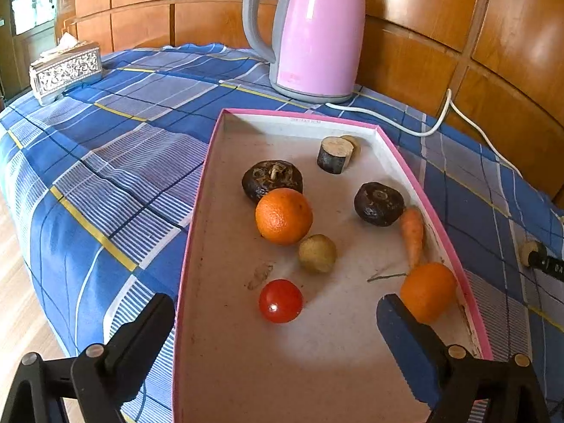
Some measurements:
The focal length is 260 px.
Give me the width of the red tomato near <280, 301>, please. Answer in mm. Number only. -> 25
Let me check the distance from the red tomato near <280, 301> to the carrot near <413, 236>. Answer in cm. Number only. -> 12.3
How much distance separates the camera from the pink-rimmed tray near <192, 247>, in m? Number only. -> 0.152
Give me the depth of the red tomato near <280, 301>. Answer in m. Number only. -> 0.137
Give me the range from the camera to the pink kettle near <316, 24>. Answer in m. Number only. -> 0.286
